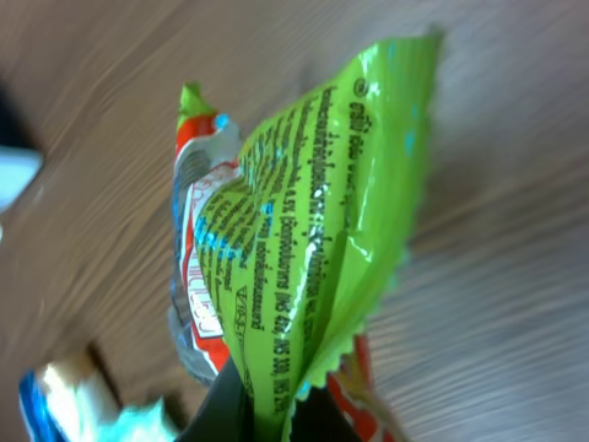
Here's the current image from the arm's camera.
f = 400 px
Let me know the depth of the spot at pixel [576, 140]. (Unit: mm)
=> The camera is 201 millimeters from the spot at pixel [576, 140].
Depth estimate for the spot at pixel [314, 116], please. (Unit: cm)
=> Estimated at 7 centimeters.
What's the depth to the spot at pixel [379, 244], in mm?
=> The depth is 70 millimeters.
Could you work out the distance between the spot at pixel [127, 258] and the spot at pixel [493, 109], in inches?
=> I get 11 inches.
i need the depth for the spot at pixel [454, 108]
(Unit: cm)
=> Maybe 22 centimeters.
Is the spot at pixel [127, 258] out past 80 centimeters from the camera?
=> No.
